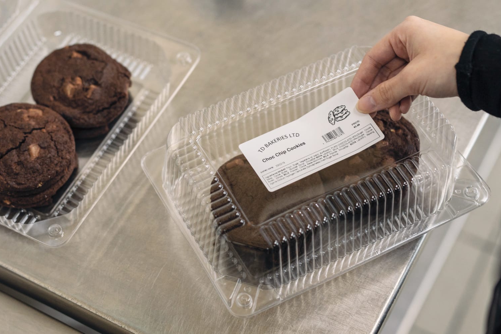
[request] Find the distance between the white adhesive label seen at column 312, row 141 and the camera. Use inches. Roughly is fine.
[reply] 16 in
